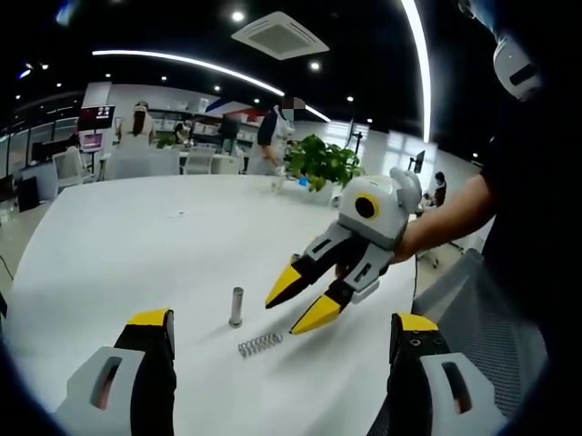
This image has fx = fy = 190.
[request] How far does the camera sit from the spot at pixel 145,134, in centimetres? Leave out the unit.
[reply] 150.3
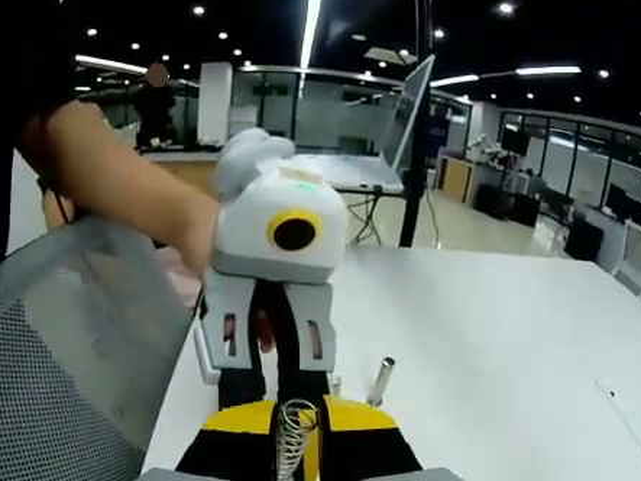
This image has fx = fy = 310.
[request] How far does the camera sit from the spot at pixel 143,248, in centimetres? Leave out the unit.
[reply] 31.2
